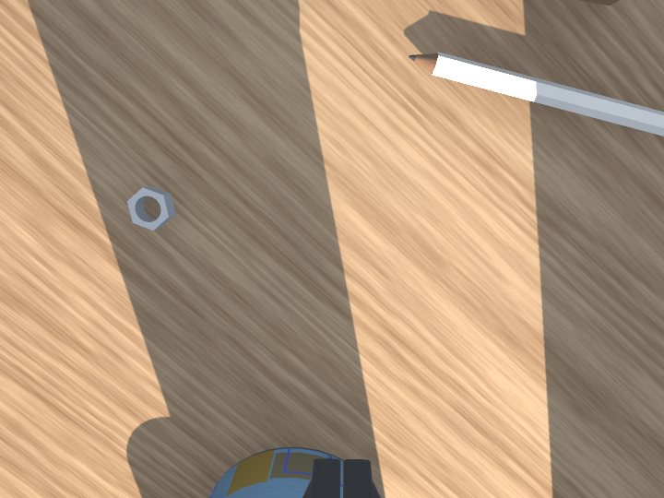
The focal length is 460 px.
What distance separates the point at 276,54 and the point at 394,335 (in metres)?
0.105

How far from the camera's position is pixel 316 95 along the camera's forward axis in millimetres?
151

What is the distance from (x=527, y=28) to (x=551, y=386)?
0.409 ft

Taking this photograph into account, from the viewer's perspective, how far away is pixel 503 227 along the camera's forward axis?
0.157m

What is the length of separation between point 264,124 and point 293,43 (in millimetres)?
27

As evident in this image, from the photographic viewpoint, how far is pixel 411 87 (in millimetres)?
149

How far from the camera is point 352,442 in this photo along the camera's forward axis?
0.580ft

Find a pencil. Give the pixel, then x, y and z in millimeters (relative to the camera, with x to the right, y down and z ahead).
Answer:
(542, 91), at (65, -49, 141)

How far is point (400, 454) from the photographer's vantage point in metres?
0.177

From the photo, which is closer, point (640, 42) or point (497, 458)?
point (640, 42)

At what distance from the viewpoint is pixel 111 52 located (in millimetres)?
150

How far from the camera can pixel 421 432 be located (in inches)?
6.88

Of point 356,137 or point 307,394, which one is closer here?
point 356,137

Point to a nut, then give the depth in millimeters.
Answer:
(140, 212), 158 millimeters

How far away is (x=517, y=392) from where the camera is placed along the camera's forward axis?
0.557ft

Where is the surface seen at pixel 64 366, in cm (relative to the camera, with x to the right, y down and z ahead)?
(-10.3, 4.5, 17.5)

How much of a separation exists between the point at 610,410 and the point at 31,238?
8.73 inches

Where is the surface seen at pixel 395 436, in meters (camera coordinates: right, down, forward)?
(0.024, 0.072, 0.176)
